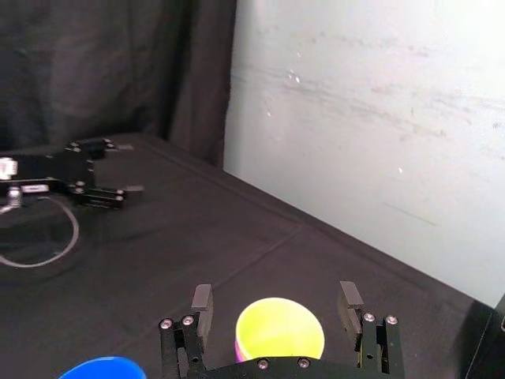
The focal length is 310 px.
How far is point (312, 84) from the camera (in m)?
0.773
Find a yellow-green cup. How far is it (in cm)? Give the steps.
Pixel: (276, 327)
Opposite edges: (236, 330), (320, 326)
Span in the image = √((320 - 236)² + (330 - 326)²) = 84 px
Physical span ≈ 6.5 cm
Distance from the camera = focal length × physical span / span in the image = 310 × 6.5 / 84 = 24.0 cm
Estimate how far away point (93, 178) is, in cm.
36.0
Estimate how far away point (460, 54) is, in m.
0.548
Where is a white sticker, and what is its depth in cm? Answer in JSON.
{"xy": [8, 163], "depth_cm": 33.0}
